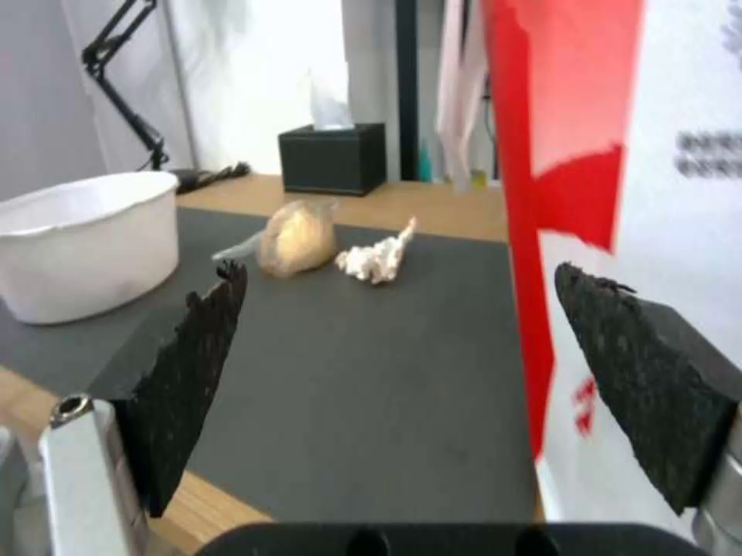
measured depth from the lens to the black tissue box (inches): 29.8
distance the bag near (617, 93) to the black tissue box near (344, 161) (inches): 25.4
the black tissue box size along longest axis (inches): 9.0
